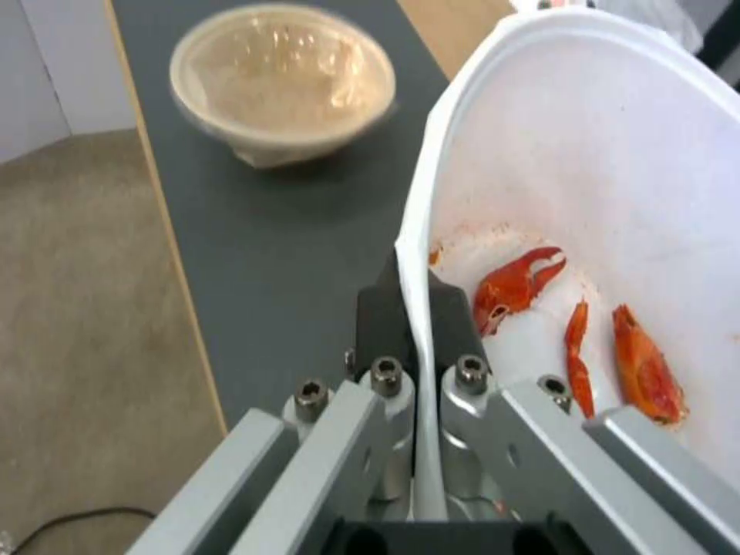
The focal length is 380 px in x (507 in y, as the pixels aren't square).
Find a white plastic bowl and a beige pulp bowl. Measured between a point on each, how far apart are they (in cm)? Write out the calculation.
White plastic bowl: at (609, 176), depth ≈ 19.3 cm
Beige pulp bowl: at (284, 81), depth ≈ 40.8 cm
Difference in the image plane ≈ 24.9 cm
Depth difference = 40.8 - 19.3 = 21.5 cm
Total distance = √(difference in the image plane² + depth difference²) = √(24.9² + 21.5²) = 32.9 cm
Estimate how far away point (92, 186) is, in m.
1.118
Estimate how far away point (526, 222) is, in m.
0.209
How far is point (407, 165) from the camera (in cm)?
44.5
